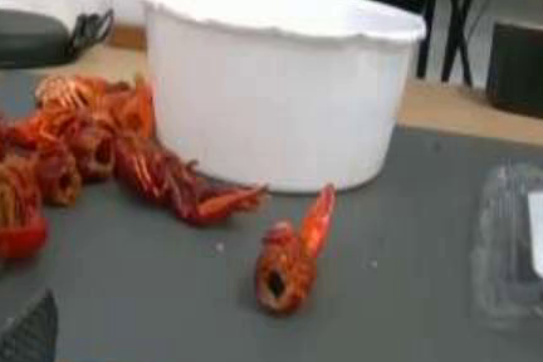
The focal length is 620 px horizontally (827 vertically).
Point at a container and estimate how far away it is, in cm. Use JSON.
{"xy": [279, 78], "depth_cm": 39.4}
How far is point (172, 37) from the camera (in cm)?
41.1
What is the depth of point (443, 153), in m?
0.56
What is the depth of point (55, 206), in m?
0.38
